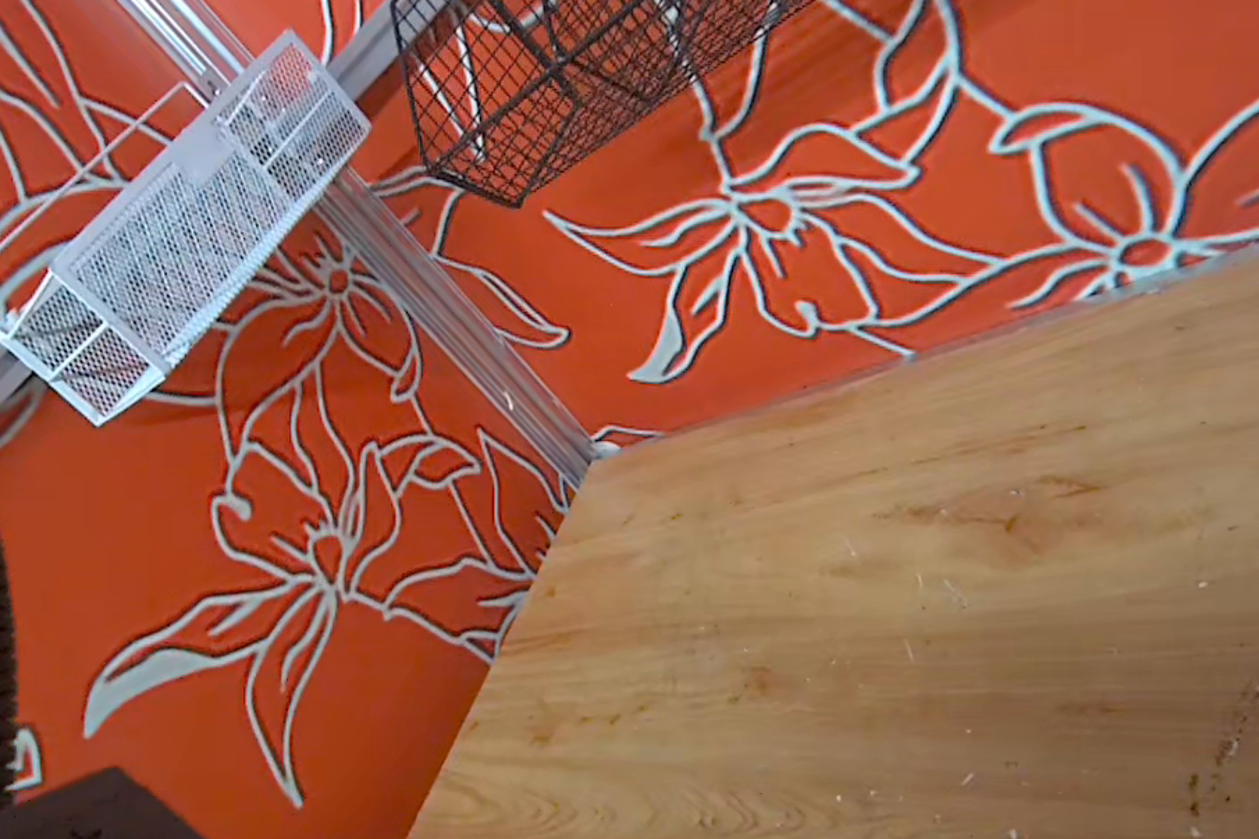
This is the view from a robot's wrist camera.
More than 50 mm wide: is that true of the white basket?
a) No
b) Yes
b
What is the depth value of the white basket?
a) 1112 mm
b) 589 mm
b
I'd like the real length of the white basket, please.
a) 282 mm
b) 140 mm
a
